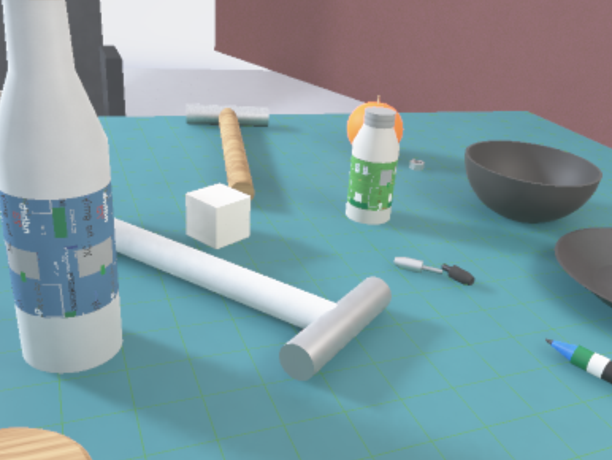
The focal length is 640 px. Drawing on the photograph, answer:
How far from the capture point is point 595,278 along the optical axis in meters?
0.557

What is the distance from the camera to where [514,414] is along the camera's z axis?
0.391m

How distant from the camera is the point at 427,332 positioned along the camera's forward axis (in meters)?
0.470

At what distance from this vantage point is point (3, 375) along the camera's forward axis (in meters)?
0.401

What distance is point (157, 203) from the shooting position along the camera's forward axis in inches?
25.48

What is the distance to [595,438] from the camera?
37.5 cm

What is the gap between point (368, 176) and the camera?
61.8cm

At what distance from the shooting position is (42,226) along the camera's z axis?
1.190ft
